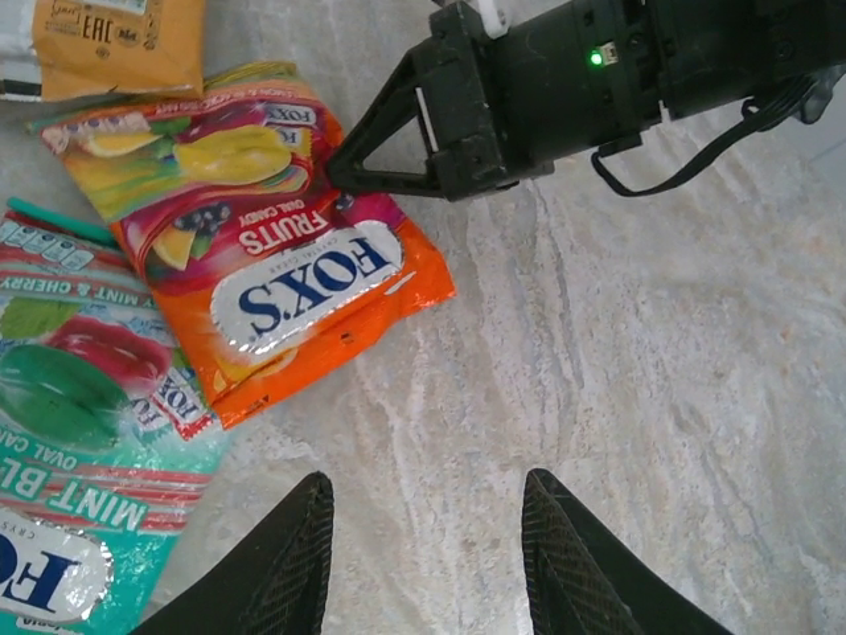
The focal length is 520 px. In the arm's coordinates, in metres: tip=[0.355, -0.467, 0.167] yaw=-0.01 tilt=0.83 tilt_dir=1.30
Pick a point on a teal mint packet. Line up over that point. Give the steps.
Teal mint packet: pixel (79, 463)
Going straight down, the gripper lands at: (335, 493)
Error right in the image ~ -0.099 m
Error up in the image ~ 0.011 m
Image right, in the arm's axes = (cos(yaw), sin(yaw)) = (cos(-0.01), sin(-0.01)) = (1.000, -0.010)
Image up, in the arm's axes = (-sin(yaw), cos(yaw)) = (0.010, 1.000)
Move = error right * image right + error up * image up = -0.099 * (1.000, -0.010) + 0.011 * (0.010, 1.000) = (-0.099, 0.012) m
Goal = tip + move = (0.355, -0.467) + (-0.099, 0.012) = (0.256, -0.455) m
Length of the move = sqrt((-0.099)**2 + 0.012**2) = 0.100 m
Lined up before the move (within 0.02 m)? 0.100 >= 0.02, so no
